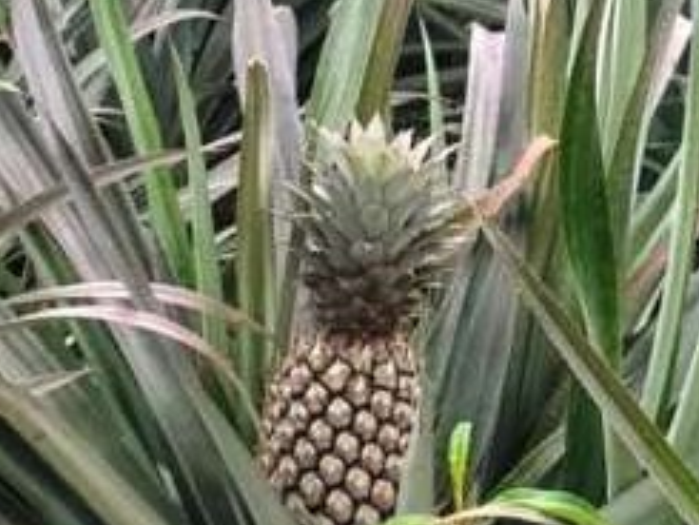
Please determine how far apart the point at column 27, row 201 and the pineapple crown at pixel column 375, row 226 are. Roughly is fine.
about 1 foot
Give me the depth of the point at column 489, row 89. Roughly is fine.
about 8 feet
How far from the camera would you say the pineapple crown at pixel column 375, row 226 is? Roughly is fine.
about 7 feet
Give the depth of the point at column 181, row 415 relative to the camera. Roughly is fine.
about 7 feet
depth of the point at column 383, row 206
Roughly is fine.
about 7 feet
